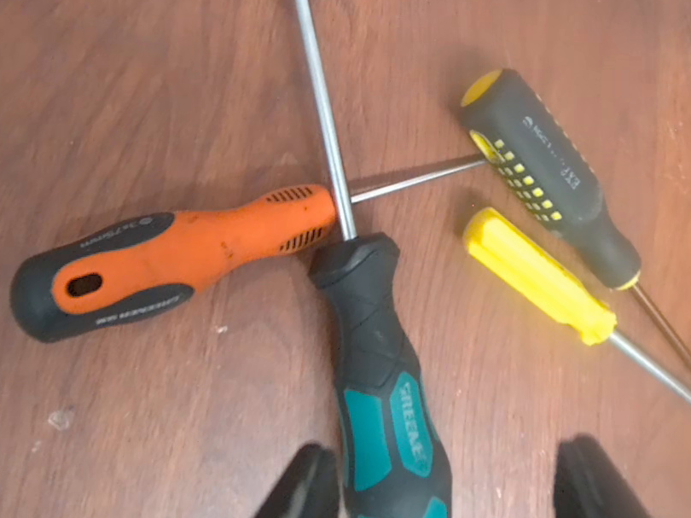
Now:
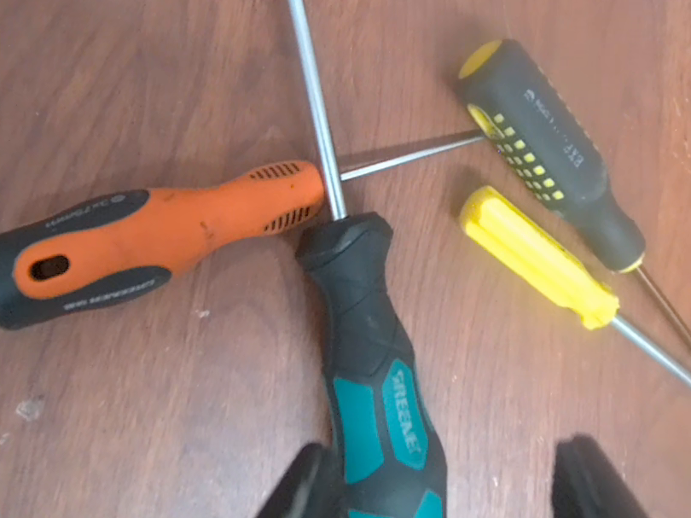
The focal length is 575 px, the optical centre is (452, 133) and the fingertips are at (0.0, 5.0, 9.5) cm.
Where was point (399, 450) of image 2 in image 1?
[406, 458]
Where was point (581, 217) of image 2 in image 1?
[579, 236]
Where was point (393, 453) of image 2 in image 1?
[401, 461]
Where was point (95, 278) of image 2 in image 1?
[125, 295]
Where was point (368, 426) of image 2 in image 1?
[377, 435]
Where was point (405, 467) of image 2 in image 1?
[412, 474]
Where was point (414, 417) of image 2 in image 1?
[420, 427]
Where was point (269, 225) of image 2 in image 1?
[284, 245]
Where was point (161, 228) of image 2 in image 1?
[185, 248]
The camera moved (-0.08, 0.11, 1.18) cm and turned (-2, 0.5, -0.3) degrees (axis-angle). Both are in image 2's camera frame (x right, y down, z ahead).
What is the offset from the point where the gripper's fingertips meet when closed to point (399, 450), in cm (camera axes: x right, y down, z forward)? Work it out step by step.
Match in image 1: (406, 458)
Lens distortion: small
Corrected for the turn = (406, 458) rotated by (2, -0.5, 0.3) degrees = (400, 432)
Disparity in y = 432 - 450 = -18 px
Pixels from centre = 432 - 133 = 299 px
Depth = (focal length * move down - pixels from centre * move ahead) / disparity = (575 * 0.11 - 299 * 1.18) / (-18) = (63.25 - 352.82) / (-18) = -289.57 / (-18) = 16.1 cm
Right of the camera ~ -1.5 cm
Down from the camera ~ 8.3 cm
Offset = (right, down, depth) - fingertips = (-1.5, 8.3, 16.1) - (0.0, 5.0, 9.5) = (-1.5, 3.3, 6.6) cm
Would the fingertips close on that exact spot? no
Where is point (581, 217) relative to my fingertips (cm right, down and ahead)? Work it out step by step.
Match in image 1: (579, 236)
Lens distortion: small
Corrected for the turn = (579, 236) rotated by (2, -0.5, 0.3) degrees = (573, 216)
Disparity in x = 573 - 581 = -8 px, too small to triangulate
Depth by eye ~ 20.3 cm
Right of the camera ~ 4.6 cm
Down from the camera ~ 2.8 cm
Offset = (right, down, depth) - fingertips = (4.6, 2.8, 20.3) - (0.0, 5.0, 9.5) = (4.6, -2.2, 10.8) cm
Would the fingertips close on that exact spot? no
